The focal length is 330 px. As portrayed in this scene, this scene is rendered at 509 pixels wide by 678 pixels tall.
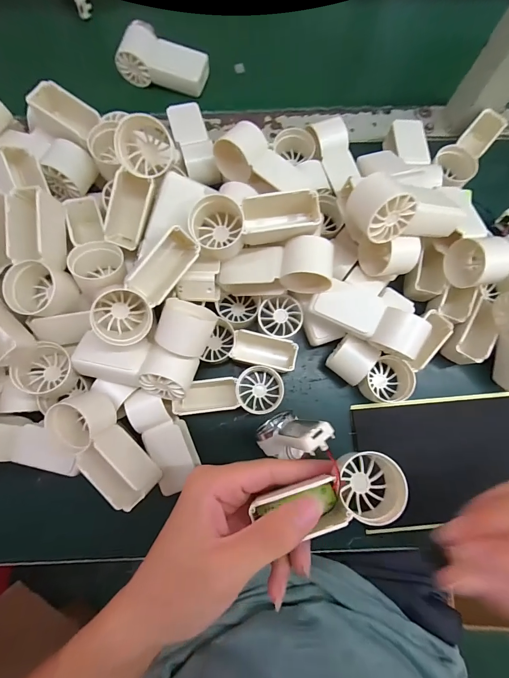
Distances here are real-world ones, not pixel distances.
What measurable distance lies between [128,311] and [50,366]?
0.086m

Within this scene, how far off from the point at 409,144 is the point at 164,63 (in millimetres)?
276

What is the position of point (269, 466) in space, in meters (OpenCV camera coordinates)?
(0.010, 0.083, 0.217)

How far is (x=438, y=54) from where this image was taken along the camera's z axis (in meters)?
0.649

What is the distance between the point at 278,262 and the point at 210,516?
181mm

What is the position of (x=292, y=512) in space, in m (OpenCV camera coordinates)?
(0.021, 0.096, 0.184)

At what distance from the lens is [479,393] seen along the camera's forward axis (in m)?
0.310

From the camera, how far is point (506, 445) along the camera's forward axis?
352 millimetres

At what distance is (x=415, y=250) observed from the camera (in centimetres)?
27.1

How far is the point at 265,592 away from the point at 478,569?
0.275 meters

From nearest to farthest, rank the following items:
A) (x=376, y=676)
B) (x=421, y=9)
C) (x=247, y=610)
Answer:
(x=376, y=676) < (x=247, y=610) < (x=421, y=9)

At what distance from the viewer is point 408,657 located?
0.301 m

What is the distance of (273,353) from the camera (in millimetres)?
313

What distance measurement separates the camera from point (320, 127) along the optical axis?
32.2cm

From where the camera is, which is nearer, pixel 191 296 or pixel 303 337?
pixel 191 296

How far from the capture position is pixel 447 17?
2.003 feet

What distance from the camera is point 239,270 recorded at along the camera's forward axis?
272mm

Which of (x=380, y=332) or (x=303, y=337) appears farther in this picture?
(x=303, y=337)

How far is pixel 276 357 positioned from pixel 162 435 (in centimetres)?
12.1

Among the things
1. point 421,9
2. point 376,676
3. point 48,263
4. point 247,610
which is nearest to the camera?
point 48,263

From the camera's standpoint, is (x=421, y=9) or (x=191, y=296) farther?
(x=421, y=9)

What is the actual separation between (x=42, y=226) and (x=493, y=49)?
41.3 centimetres

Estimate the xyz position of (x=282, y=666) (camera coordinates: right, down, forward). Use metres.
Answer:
(0.023, 0.270, 0.274)
